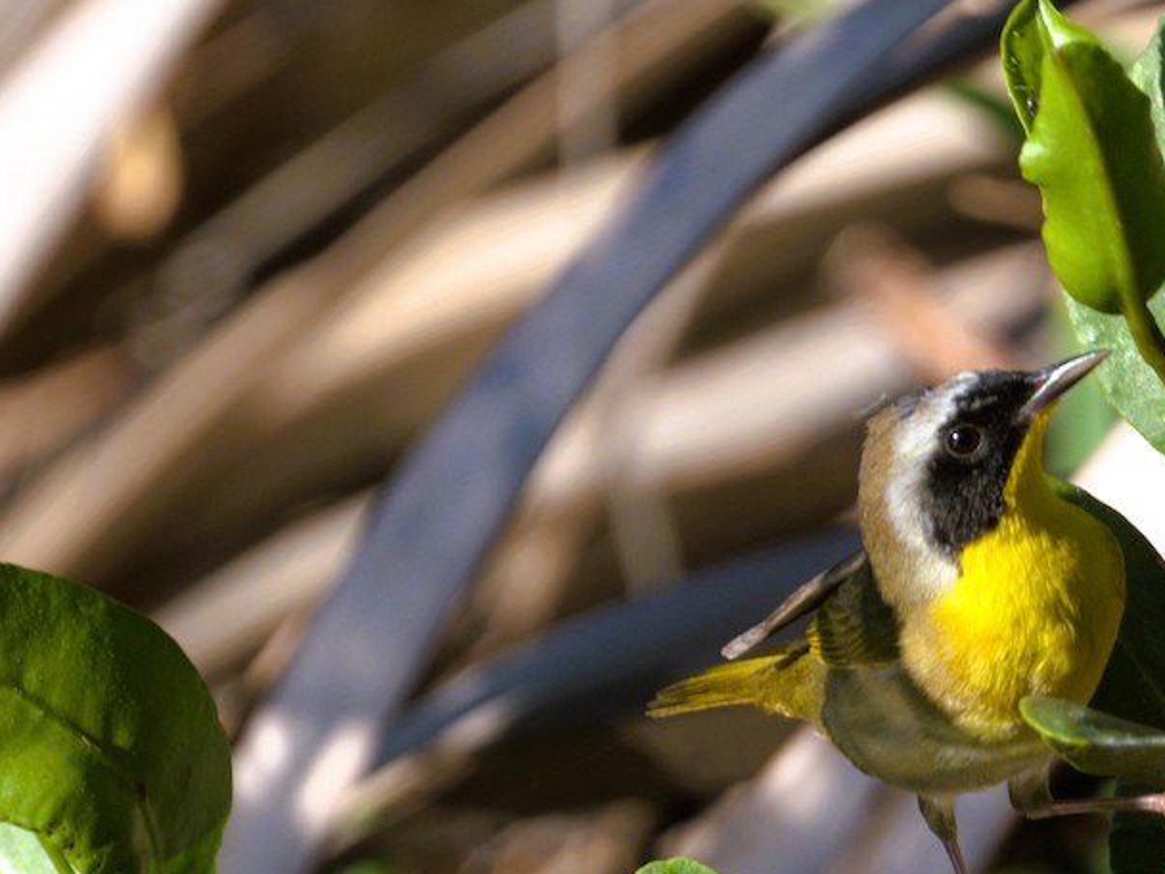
### Checking: how far is the spot at <280, 850> from the small bird at <943, 604>? I need it in centimetres. Roughly is fine. Write numbers in words.
fourteen centimetres

### How do the small bird at <943, 604> and the spot at <821, 92> compare, which is closer to the camera?
the small bird at <943, 604>

### So how far away from us is the spot at <23, 689> in this picture? I need it in centimetres. Roughly is fine. Write numbers in words.
thirty-four centimetres

